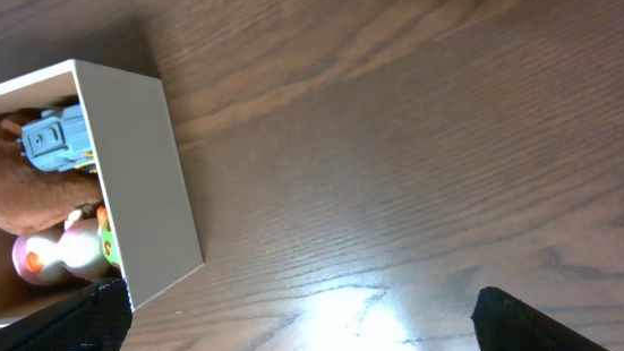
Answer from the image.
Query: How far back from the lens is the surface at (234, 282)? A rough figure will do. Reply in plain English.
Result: The distance between the lens and the surface at (234, 282) is 35 centimetres.
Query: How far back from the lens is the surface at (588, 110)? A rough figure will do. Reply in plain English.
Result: The distance between the lens and the surface at (588, 110) is 28 centimetres.
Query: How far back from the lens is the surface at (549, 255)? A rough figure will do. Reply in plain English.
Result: The distance between the lens and the surface at (549, 255) is 29 centimetres.
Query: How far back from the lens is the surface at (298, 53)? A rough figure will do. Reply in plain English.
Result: The distance between the lens and the surface at (298, 53) is 32 centimetres.
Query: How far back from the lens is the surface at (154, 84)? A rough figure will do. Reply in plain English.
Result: The distance between the lens and the surface at (154, 84) is 34 centimetres.
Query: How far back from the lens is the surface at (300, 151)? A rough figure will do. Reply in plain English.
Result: The distance between the lens and the surface at (300, 151) is 33 centimetres.
